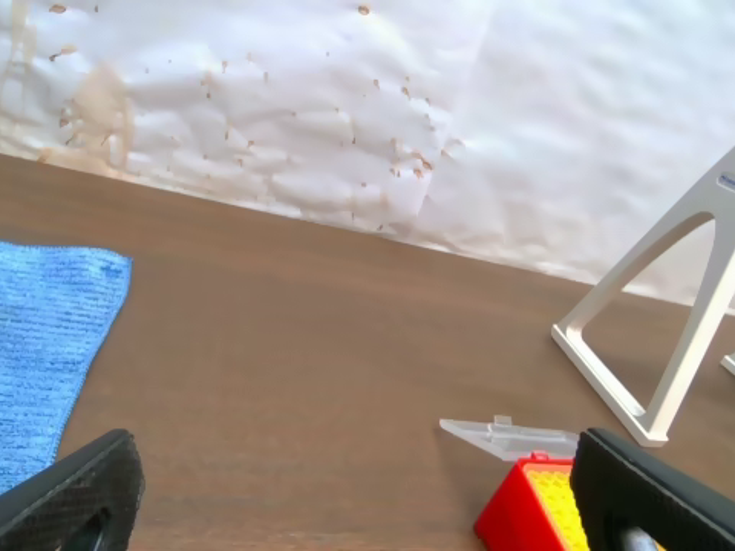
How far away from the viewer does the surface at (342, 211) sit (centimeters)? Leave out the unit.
63.9
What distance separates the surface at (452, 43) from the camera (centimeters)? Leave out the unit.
57.2
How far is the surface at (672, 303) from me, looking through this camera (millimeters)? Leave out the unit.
838
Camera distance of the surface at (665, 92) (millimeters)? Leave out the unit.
666
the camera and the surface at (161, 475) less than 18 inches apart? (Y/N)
Y
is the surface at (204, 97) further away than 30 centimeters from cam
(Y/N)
Y
